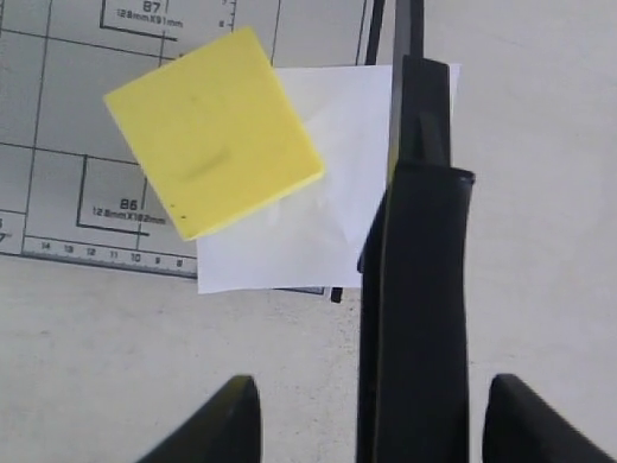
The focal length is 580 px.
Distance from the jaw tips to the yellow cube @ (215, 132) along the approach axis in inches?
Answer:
4.8 inches
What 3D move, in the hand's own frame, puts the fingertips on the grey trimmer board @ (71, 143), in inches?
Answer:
5.5 inches to the left / 1.1 inches up / 6.9 inches forward
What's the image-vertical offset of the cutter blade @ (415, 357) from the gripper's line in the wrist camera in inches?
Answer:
0.7 inches up
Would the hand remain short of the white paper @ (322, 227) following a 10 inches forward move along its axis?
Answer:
No
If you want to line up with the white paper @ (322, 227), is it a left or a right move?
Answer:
Left
